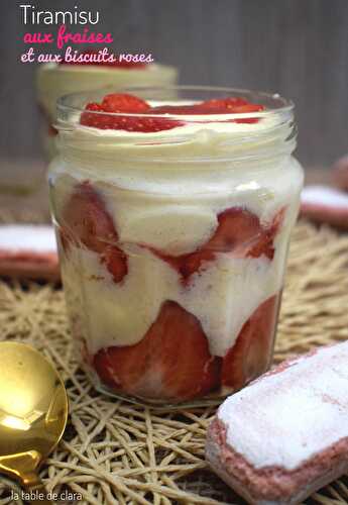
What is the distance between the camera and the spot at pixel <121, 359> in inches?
11.0in
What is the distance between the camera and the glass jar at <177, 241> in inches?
10.2in
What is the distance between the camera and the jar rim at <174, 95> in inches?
12.6in
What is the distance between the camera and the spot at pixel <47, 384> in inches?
10.9in
